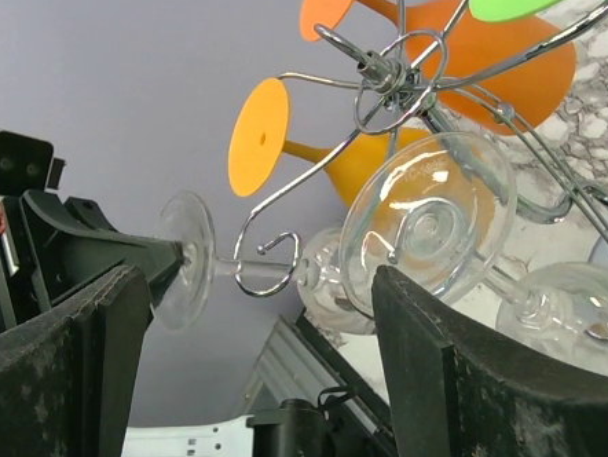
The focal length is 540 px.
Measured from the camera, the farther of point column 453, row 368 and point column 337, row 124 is point column 337, row 124.
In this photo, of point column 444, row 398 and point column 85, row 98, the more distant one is point column 85, row 98.
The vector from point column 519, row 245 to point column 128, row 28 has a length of 50.8 cm.
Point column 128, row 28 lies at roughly 63.3 cm from the camera.
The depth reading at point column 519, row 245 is 55.6 cm.
